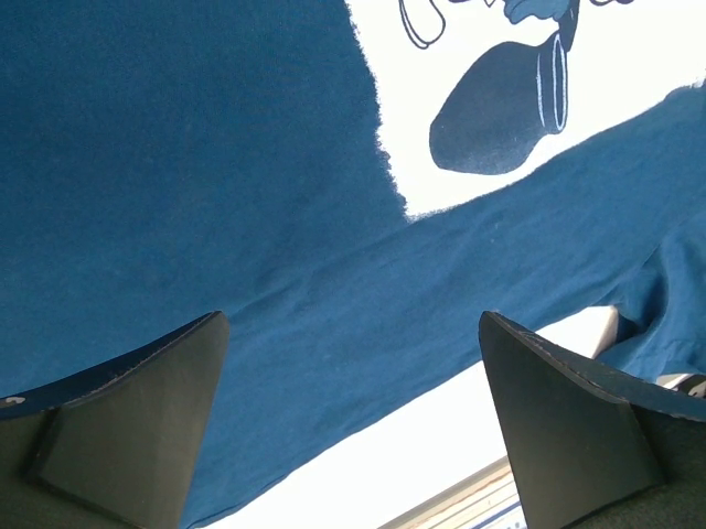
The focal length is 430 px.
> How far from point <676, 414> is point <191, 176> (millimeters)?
165 mm
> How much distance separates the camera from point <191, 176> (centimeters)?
16.9 cm
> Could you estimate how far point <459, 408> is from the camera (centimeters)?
31.8 cm
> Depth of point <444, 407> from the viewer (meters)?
0.310 m
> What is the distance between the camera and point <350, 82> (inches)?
6.7 in
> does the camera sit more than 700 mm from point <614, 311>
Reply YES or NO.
NO
